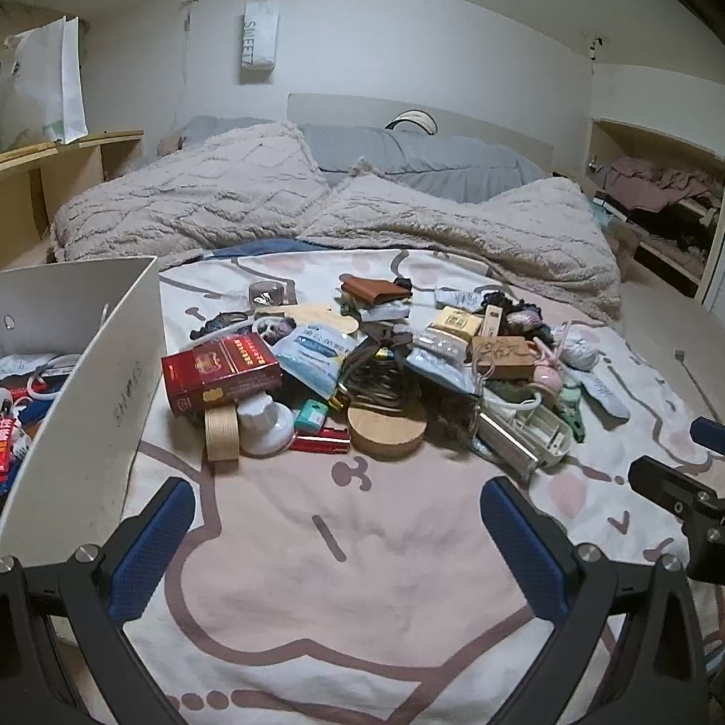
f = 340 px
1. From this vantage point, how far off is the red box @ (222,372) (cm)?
24.3
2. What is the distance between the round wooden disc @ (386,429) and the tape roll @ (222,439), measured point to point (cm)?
12.6
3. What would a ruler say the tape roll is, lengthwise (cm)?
4.0
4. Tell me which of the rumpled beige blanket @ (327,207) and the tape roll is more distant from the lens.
rumpled beige blanket
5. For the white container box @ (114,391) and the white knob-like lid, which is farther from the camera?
white knob-like lid
